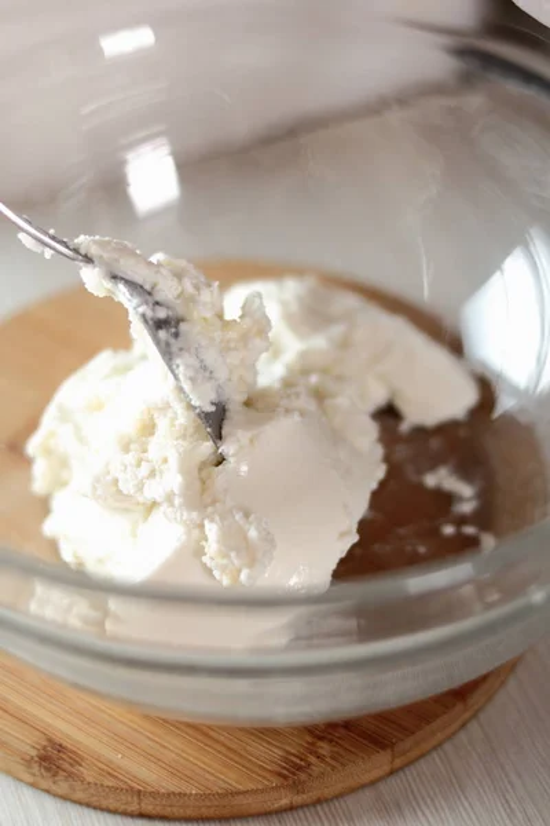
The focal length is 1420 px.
Of the surface at <43, 156> and the creamy white cheese, which sits deeper in the scene? Answer: surface at <43, 156>
So how far away from us is the surface at <316, 174> in this picture? (Unit: m) Answer: 0.514
Please tell me the depth of the surface at <439, 145> as seen from the camera. (Unit: m) Answer: 0.494
The surface at <43, 156> and the creamy white cheese at <271, 432>: distance? (Unit: m) Answer: 0.147
How far does the camera sit from the surface at <140, 183>? (Unit: m) Answer: 0.511
Checking: how far is the surface at <140, 183> from the surface at <439, 145>? (Unit: m) Answer: 0.107
